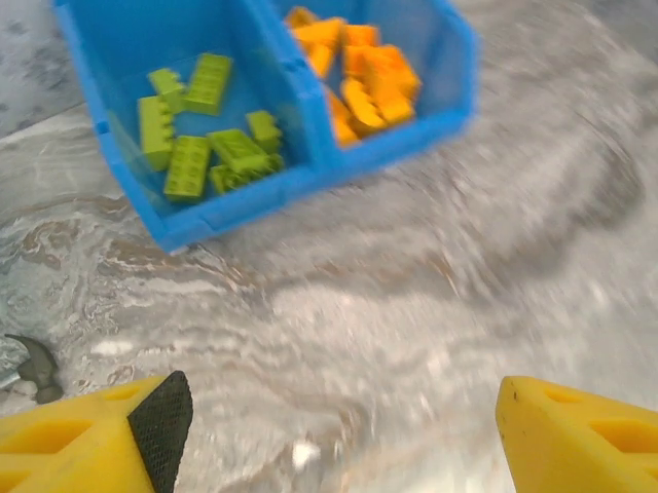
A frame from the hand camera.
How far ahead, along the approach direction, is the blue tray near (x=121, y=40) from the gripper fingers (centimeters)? 37.2 cm
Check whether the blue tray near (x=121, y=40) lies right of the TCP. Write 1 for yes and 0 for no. 0
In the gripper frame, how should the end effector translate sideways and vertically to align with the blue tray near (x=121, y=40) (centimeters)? left by 21.5 cm, up by 8.6 cm
